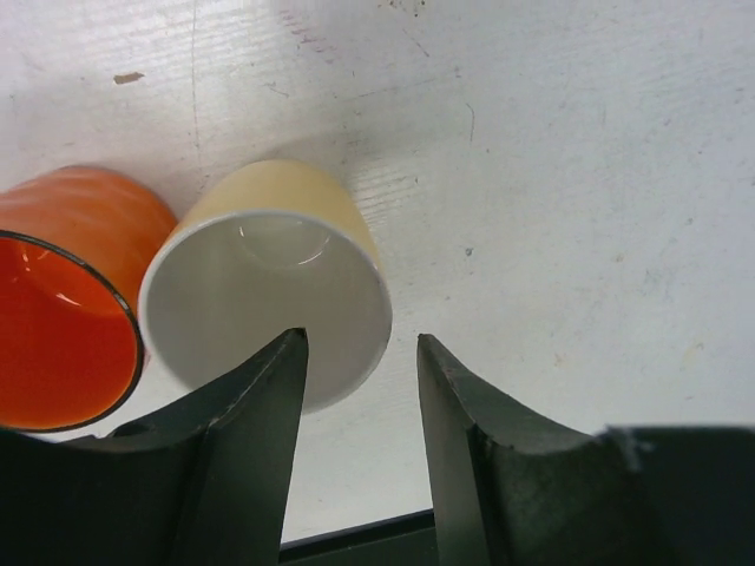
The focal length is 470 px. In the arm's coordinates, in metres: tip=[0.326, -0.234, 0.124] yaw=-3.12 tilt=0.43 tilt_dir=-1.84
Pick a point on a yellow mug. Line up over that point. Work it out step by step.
Yellow mug: pixel (274, 254)
Where the gripper would land: (342, 227)
Error right in the picture ≈ -0.036 m
Error up in the picture ≈ -0.013 m
Picture right, in the arm's axes = (cos(yaw), sin(yaw)) = (cos(-3.12), sin(-3.12)) = (-1.000, -0.022)
Picture up, in the arm's axes = (-sin(yaw), cos(yaw)) = (0.022, -1.000)
Move = error right × picture right + error up × picture up = -0.036 × (-1.000, -0.022) + (-0.013) × (0.022, -1.000) = (0.036, 0.014) m
New position = tip + move = (0.326, -0.234) + (0.036, 0.014) = (0.362, -0.220) m
Length of the move = √(0.036² + 0.014²) = 0.039 m
Lined up before the move (within 0.02 m)? 0.039 ≥ 0.02, so no
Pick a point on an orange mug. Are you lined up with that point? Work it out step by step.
Orange mug: pixel (83, 229)
Where the gripper would land: (342, 227)
Error right in the picture ≈ -0.094 m
Error up in the picture ≈ 0.028 m
Picture right, in the arm's axes = (cos(yaw), sin(yaw)) = (cos(-3.12), sin(-3.12)) = (-1.000, -0.022)
Picture up, in the arm's axes = (-sin(yaw), cos(yaw)) = (0.022, -1.000)
Move = error right × picture right + error up × picture up = -0.094 × (-1.000, -0.022) + 0.028 × (0.022, -1.000) = (0.095, -0.026) m
New position = tip + move = (0.326, -0.234) + (0.095, -0.026) = (0.421, -0.260) m
Length of the move = √(0.095² + (-0.026)²) = 0.098 m
Lined up (within 0.02 m)? 0.098 ≥ 0.02, so no
